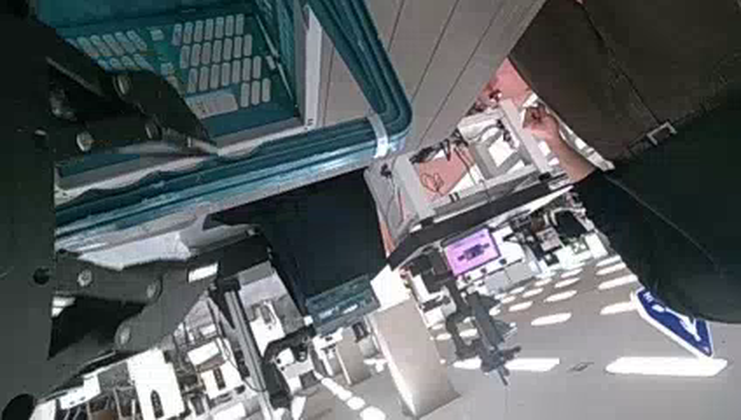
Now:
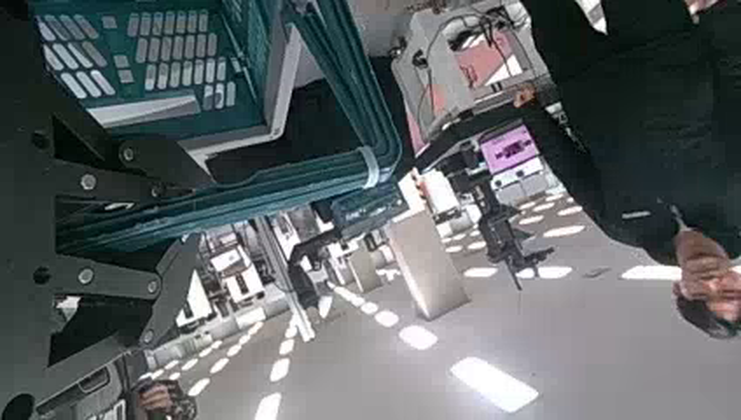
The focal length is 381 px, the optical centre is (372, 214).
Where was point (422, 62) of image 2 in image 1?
[388, 173]
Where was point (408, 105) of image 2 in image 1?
[379, 210]
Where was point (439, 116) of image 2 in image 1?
[406, 220]
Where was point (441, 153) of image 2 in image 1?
[407, 255]
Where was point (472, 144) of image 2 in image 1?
[435, 247]
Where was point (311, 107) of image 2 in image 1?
[290, 211]
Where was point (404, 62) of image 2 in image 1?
[374, 172]
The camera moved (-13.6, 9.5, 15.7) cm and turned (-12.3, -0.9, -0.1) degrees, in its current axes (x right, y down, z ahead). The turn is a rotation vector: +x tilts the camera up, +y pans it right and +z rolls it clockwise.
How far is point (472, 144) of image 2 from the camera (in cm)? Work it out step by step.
In image 1: (435, 247)
Lens distortion: small
With the camera's turn undone = (435, 247) rotated by (12.3, 0.9, 0.1) degrees = (441, 165)
Disparity in x = 441 − 472 = -31 px
Pixels from centre = 441 − 372 = 69 px
Depth = (focal length × move right − pixels from centre × move ahead) / disparity = (381 × (-13.6) − 69 × 15.7) / (-31) = (-5181.6 − 1083.3) / (-31) = -6264.9 / (-31) = 202.1 cm
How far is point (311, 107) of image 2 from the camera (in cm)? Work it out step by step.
In image 1: (290, 211)
Lens distortion: small
With the camera's turn undone = (290, 211) rotated by (12.3, 0.9, 0.1) degrees = (294, 128)
Disparity in y = 128 − 107 = 21 px
Pixels from centre = 128 − 214 = -86 px
Depth = (focal length × move down − pixels from centre × move ahead) / disparity = (381 × 9.5 − (-86) × 15.7) / 21 = (3619.5 − (-1350.2)) / 21 = 4969.7 / 21 = 236.7 cm
